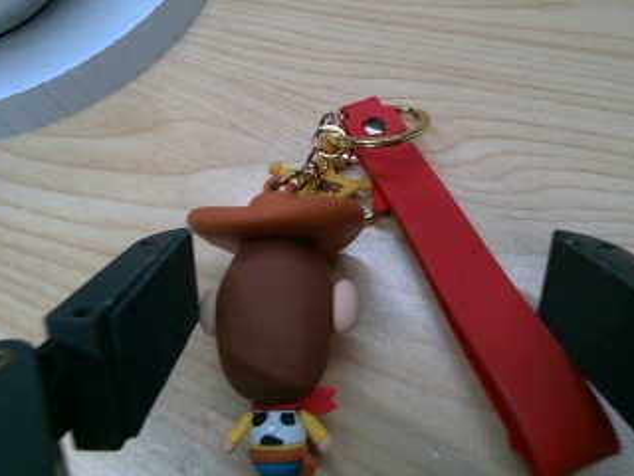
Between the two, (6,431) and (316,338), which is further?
(316,338)

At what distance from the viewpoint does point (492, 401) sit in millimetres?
89

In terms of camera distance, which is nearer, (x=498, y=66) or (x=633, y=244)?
(x=633, y=244)

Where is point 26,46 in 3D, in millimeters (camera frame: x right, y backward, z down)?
(-110, -166, -72)

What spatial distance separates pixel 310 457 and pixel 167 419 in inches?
1.60

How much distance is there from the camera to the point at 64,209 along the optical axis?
143 mm

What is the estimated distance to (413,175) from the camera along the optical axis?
4.61 inches

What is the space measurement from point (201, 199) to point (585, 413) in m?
0.11

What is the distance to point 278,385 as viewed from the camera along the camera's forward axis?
0.271ft

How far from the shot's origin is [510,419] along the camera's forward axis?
3.29 inches

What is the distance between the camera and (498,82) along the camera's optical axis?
13.8cm

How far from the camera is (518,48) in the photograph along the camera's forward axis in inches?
5.67

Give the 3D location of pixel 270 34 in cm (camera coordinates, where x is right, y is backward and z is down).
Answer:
(-1.8, -16.8, -7.9)

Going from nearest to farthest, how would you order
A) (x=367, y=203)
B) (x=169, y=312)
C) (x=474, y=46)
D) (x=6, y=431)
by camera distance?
(x=6, y=431)
(x=169, y=312)
(x=367, y=203)
(x=474, y=46)

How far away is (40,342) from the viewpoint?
12.1 centimetres

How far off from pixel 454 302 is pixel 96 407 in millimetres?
72

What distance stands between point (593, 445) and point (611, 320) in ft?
0.08

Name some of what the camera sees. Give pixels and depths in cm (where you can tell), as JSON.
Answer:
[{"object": "cowboy figure keychain", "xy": [280, 320], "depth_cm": 8.5}, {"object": "gold ring", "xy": [422, 125]}]
